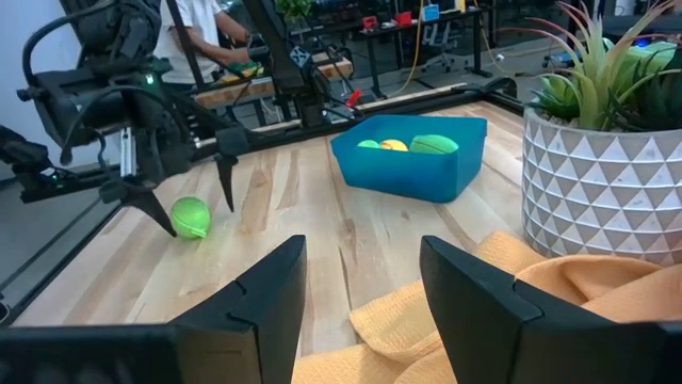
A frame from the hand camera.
The real-world width of the lime toy located at (190, 214) is close to 2.0 in.
The width of the blue container located at (424, 176) is 7.6 in.
Weighing the blue container located at (424, 176) against the yellow cloth located at (623, 288) for camera distance, the nearer is the yellow cloth.
